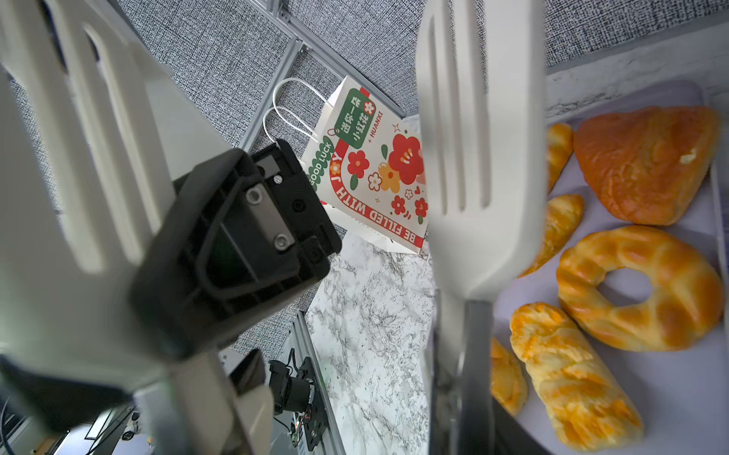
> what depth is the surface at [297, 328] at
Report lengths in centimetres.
Estimated at 84.8 cm.
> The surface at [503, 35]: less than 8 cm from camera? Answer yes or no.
yes
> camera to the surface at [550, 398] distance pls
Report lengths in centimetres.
Roughly 21.7 cm from the viewpoint.
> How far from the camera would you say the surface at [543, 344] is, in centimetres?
About 23.6 cm from the camera.
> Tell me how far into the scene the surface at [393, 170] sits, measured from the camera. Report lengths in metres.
0.489 m or so.
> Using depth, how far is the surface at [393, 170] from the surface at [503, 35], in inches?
It comes to 17.4 in.
